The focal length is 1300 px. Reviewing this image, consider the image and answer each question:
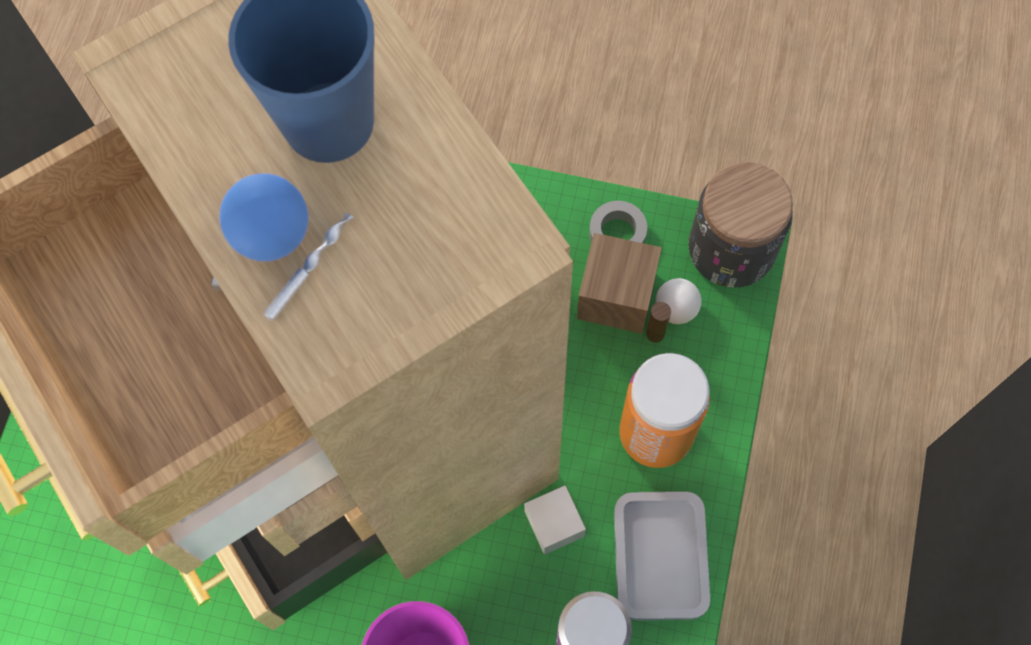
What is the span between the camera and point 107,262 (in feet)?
2.474

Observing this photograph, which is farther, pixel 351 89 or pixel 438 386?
pixel 438 386

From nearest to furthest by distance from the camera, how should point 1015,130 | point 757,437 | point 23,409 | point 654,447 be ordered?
point 23,409 → point 654,447 → point 757,437 → point 1015,130

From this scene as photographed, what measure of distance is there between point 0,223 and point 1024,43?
1664 millimetres

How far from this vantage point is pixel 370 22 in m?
0.602

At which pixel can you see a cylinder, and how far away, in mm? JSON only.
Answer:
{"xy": [658, 322], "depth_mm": 1100}

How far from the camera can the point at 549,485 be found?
110.9cm

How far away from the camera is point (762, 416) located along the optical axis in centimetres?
177.2

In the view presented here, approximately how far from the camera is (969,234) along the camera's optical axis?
1.857m

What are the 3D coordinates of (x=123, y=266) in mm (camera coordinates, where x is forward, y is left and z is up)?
(753, 227, 32)

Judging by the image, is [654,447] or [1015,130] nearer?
[654,447]

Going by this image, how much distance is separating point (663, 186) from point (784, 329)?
272mm

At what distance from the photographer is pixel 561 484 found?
1.109m

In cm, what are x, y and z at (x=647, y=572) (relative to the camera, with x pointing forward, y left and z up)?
(108.0, -10.9, -20.7)

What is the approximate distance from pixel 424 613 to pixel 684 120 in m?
1.096

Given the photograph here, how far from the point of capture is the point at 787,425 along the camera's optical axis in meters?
1.767

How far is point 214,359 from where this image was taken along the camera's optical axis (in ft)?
2.405

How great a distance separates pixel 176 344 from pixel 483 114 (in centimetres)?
124.9

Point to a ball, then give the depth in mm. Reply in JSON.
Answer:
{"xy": [263, 217], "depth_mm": 617}
